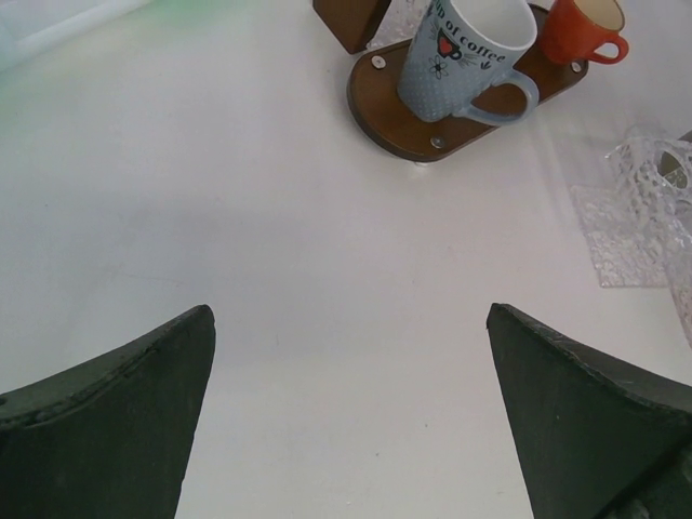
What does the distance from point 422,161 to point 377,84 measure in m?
0.067

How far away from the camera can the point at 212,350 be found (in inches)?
5.85

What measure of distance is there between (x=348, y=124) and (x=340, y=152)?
29mm

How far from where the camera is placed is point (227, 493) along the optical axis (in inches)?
9.32

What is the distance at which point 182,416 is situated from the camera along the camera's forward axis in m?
0.121

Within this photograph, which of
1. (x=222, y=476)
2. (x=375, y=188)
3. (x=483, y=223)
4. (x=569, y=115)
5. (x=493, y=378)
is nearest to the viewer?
(x=222, y=476)

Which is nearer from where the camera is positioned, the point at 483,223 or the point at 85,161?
the point at 85,161

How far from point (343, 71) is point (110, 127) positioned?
0.603 ft

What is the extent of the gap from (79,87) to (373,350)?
0.249 m

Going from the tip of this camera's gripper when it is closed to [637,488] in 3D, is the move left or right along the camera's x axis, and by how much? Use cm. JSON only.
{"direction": "right", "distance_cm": 4.4}

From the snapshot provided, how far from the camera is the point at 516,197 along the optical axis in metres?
0.396

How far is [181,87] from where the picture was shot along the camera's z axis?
32.0 cm

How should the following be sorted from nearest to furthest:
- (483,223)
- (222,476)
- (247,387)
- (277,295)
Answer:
(222,476), (247,387), (277,295), (483,223)

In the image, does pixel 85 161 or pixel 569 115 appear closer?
pixel 85 161

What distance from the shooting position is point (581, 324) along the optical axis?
36.6cm

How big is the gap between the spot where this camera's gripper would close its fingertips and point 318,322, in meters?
0.143

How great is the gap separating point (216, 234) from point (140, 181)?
0.056 meters

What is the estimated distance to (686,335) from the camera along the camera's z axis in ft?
1.330

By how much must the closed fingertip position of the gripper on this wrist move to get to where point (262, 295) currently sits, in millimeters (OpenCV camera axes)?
(-53, 4, 134)

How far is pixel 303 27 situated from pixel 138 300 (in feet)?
0.856

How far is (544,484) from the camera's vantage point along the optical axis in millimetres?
106

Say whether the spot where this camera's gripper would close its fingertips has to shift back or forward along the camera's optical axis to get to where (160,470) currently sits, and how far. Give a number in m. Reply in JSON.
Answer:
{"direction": "back", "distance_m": 0.041}

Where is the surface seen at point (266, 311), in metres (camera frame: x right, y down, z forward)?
(-0.048, 0.032, 0.281)

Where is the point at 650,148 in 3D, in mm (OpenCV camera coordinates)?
(282, -103, 421)

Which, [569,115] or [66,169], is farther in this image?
[569,115]

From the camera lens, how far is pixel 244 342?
0.269 m

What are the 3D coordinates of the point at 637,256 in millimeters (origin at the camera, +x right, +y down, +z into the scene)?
(270, -2, 421)
